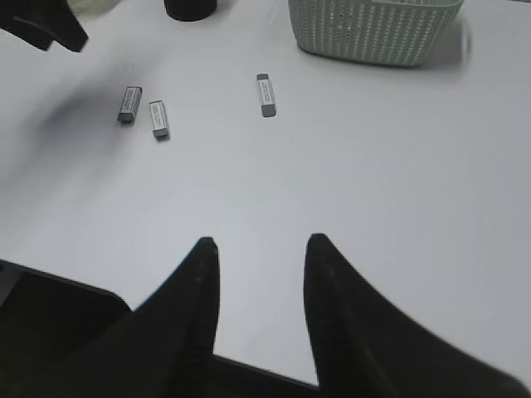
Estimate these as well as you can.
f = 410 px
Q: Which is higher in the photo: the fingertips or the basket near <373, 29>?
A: the basket near <373, 29>
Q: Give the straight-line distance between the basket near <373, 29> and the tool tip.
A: 403 mm
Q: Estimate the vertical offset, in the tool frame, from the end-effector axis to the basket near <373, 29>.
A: up: 41 mm
